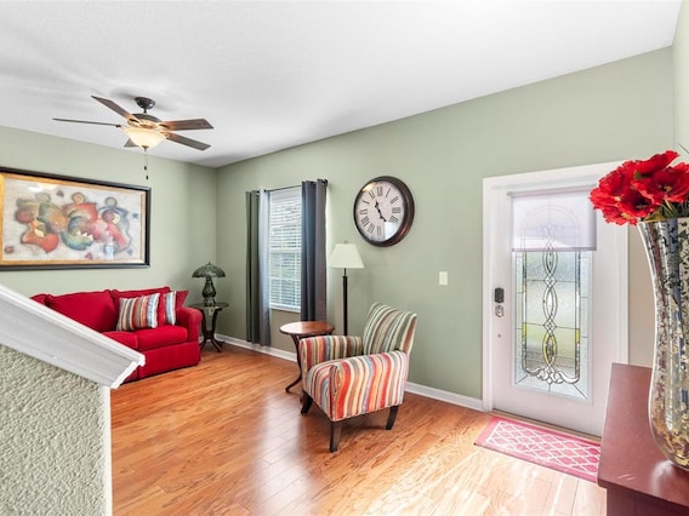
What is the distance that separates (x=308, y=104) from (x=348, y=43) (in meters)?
1.00

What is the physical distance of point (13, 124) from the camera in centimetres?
374

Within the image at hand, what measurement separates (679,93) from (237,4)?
2526 mm

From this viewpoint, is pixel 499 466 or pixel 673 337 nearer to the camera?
pixel 673 337

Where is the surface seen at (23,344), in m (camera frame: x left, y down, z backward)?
(0.41, 0.11, -0.47)

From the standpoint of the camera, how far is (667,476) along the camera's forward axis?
75 centimetres

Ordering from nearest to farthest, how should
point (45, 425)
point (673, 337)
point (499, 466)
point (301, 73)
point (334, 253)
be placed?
point (45, 425) < point (673, 337) < point (499, 466) < point (301, 73) < point (334, 253)

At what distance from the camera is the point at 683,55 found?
1801 mm

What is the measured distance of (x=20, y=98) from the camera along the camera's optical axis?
3.14 m

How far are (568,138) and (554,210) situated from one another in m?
0.52

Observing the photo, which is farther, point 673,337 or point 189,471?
point 189,471

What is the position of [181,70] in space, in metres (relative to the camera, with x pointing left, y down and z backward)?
(1.18, -1.36, -2.63)

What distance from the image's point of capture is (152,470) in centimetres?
224

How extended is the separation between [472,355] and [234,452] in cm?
197

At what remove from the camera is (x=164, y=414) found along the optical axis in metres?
3.00

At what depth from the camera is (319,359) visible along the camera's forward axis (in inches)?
114

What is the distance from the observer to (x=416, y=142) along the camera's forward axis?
331cm

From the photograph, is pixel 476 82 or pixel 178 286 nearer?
pixel 476 82

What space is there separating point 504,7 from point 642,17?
82 centimetres

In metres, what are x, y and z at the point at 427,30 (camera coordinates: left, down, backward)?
(-0.50, -1.36, -2.10)

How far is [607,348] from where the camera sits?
2.39m

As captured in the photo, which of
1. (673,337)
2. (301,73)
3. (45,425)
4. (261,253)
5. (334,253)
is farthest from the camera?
(261,253)

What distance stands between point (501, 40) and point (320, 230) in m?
2.43
